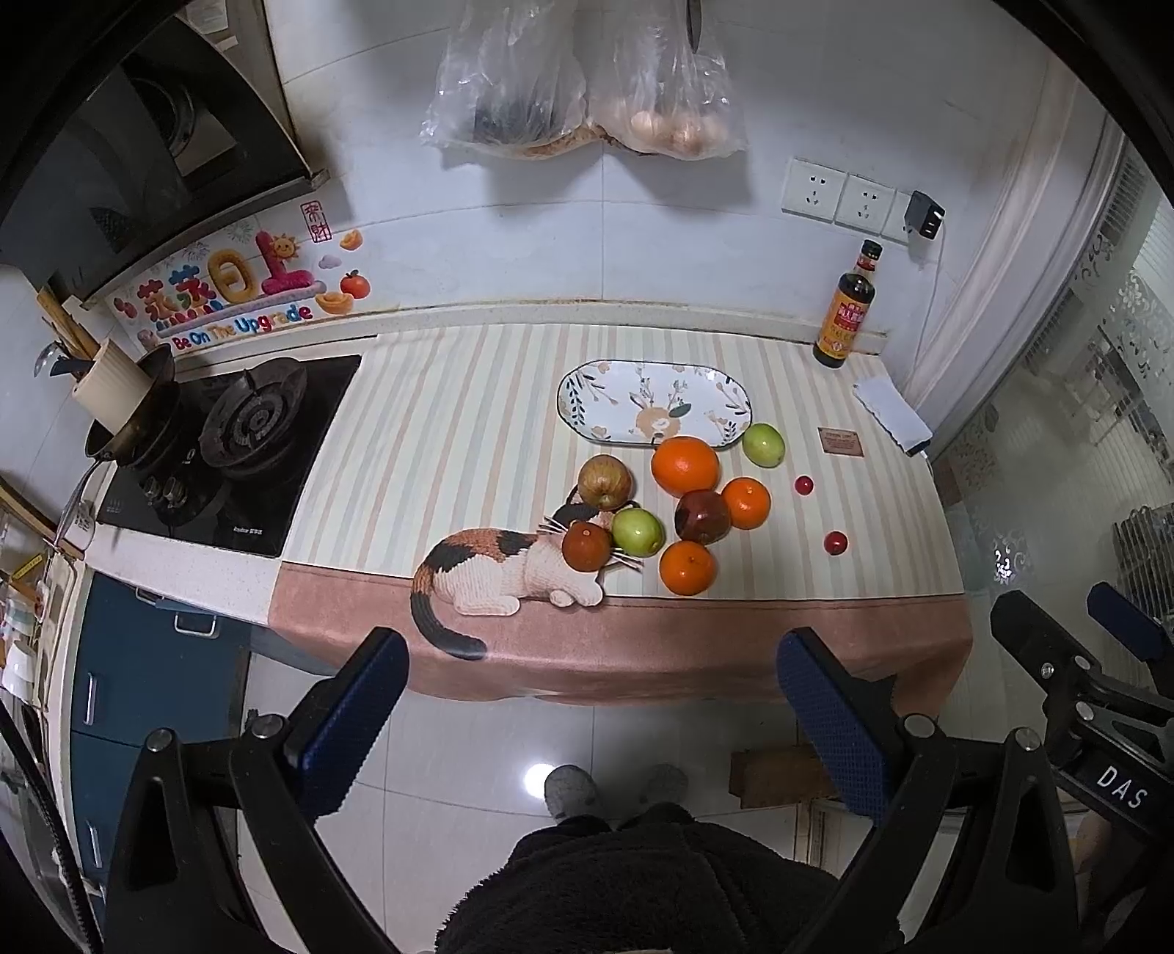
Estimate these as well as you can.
The true width of the big orange @ column 687, row 465 is 0.08 m.
The distance from the camera to the sauce bottle @ column 853, row 296 is 0.57 m.
The distance from the gas stove @ column 221, row 472 to the dark red apple @ column 703, row 514 is 0.76 m.
